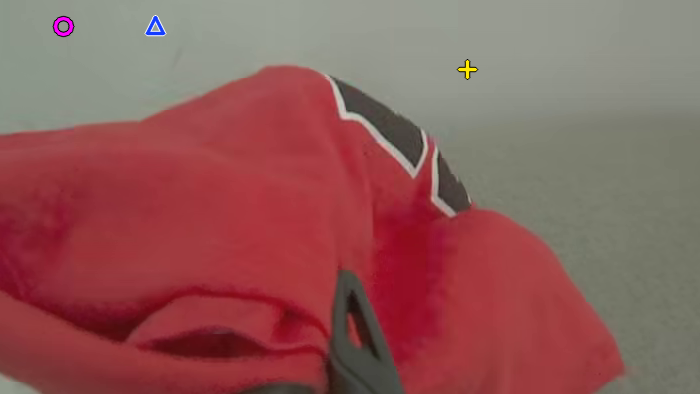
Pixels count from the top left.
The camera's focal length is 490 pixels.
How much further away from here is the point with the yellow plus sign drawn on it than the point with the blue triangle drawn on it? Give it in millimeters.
94 millimetres.
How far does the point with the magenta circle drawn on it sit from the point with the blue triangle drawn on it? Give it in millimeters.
59 millimetres.
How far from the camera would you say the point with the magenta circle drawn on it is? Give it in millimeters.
325 millimetres.
